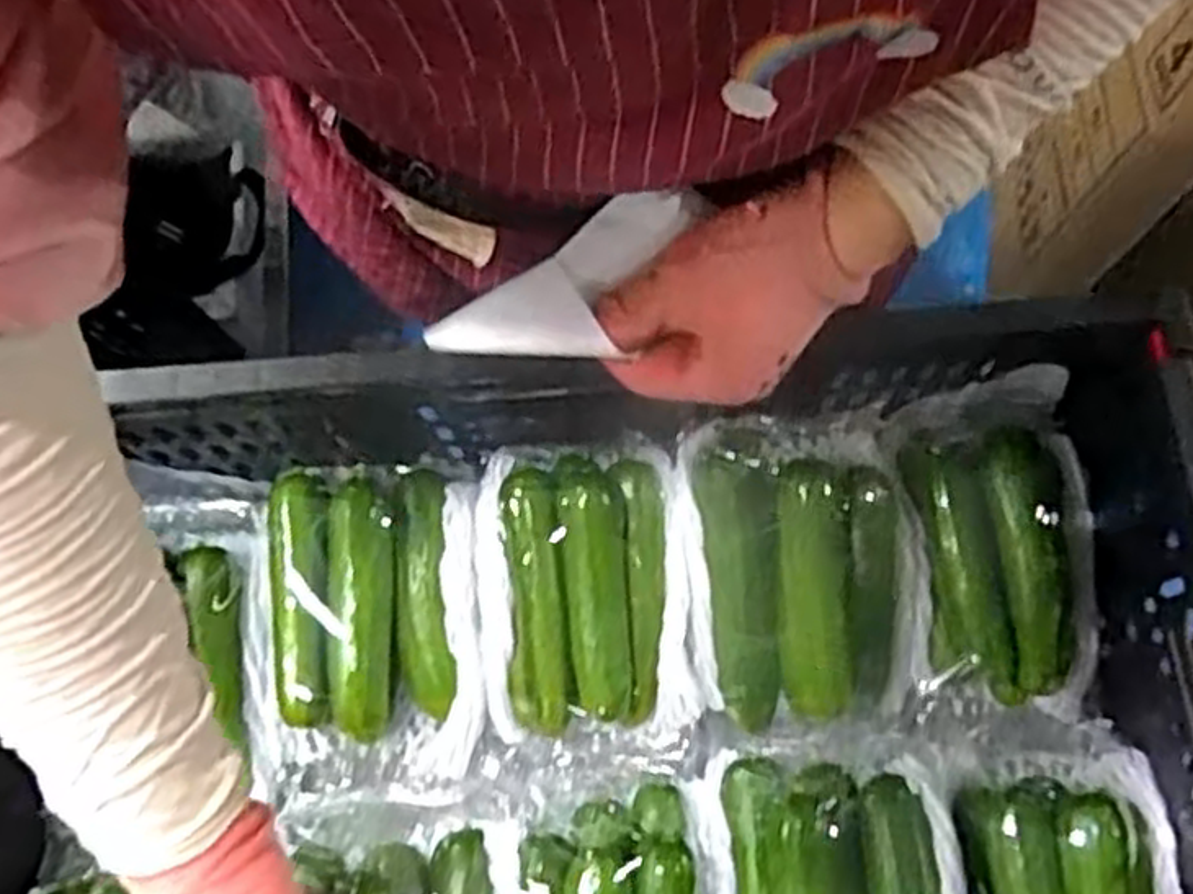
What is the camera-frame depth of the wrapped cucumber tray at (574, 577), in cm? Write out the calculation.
Opposite edges: (562, 449), (562, 741)
True size across the view: about 15.0 cm
Size in the image = 741 - 449 = 292 px
Focal length: about 1090 px
Depth = focal length * true size / size in the image = 1090 * 15.0 / 292 = 56.0 cm
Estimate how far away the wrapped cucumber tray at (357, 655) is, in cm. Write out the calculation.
Opposite edges: (361, 466), (361, 799)
True size across the view: about 17.2 cm
Size in the image = 799 - 466 = 333 px
Depth = focal length * true size / size in the image = 1090 * 17.2 / 333 = 56.3 cm
